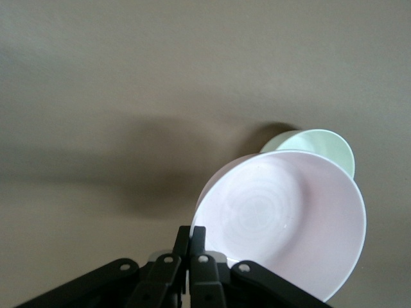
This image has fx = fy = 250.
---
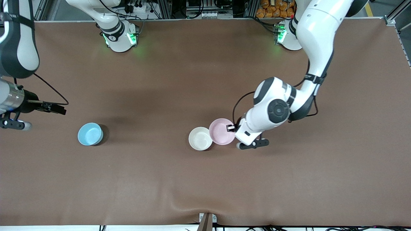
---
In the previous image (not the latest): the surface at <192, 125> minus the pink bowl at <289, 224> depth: 0.056 meters
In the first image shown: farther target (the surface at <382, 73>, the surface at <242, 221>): The surface at <382, 73>
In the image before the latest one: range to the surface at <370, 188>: 0.349 meters
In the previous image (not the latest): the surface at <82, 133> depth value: 0.244 meters
